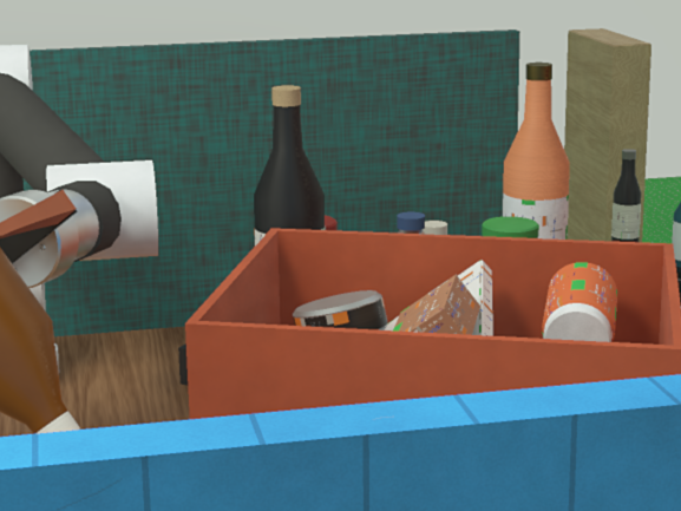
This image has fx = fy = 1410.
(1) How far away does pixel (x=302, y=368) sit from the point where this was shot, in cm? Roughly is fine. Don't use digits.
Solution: one hundred fifteen centimetres
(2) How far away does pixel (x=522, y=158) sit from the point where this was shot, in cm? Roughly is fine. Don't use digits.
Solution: one hundred sixty-one centimetres
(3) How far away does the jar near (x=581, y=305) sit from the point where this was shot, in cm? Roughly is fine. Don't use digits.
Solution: one hundred twenty-five centimetres
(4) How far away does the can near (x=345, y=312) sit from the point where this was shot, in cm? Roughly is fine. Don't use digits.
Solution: one hundred twenty-six centimetres
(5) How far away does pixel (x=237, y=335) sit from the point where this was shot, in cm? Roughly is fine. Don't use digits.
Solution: one hundred fifteen centimetres
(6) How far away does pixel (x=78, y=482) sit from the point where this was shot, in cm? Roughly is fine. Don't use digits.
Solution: thirty-four centimetres
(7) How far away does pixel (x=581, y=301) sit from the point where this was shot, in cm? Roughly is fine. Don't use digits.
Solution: one hundred twenty-six centimetres
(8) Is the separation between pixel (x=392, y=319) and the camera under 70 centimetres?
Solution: no
